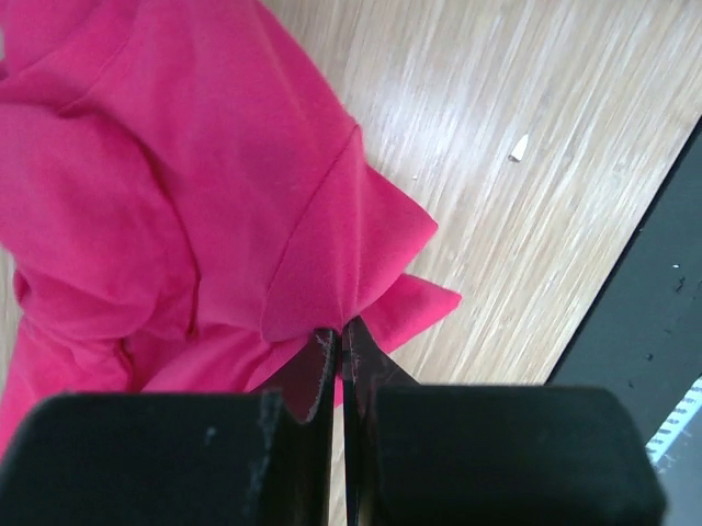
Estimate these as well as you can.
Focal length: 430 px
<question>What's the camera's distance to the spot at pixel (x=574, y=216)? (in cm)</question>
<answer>26.5 centimeters, roughly.</answer>
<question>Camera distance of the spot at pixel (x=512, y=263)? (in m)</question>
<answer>The camera is 0.276 meters from the spot at pixel (x=512, y=263).</answer>
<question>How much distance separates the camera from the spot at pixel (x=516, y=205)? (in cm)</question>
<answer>Somewhere near 26.0 centimeters.</answer>
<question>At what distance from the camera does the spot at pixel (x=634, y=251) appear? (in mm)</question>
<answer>Somewhere near 276 millimeters.</answer>
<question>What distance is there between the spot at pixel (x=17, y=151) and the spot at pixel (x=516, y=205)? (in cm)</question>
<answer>My estimate is 26.2 centimeters.</answer>
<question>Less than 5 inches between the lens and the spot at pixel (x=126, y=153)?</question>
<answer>no</answer>
